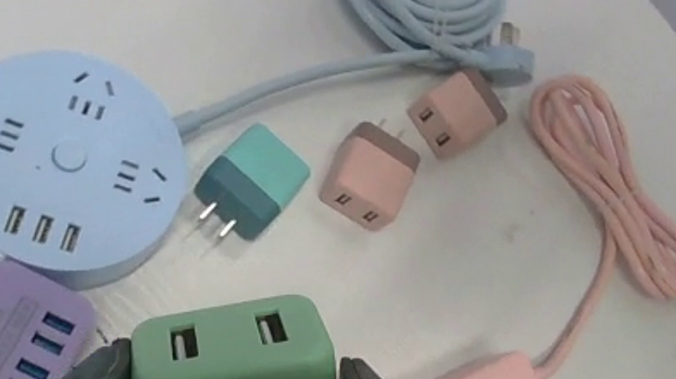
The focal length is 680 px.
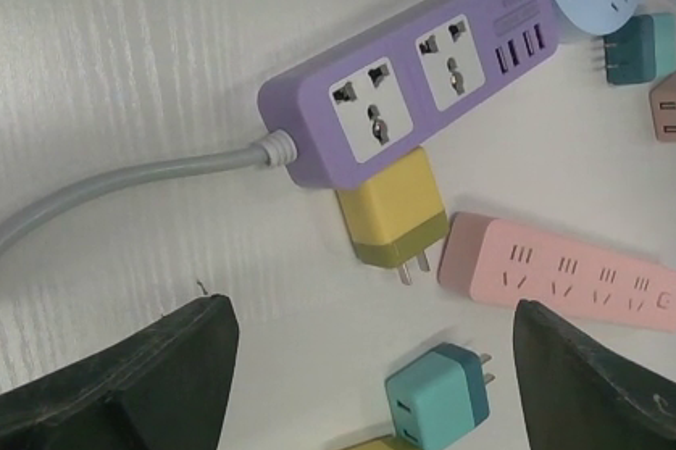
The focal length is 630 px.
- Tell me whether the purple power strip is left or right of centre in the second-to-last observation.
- Left
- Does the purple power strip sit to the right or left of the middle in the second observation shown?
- Right
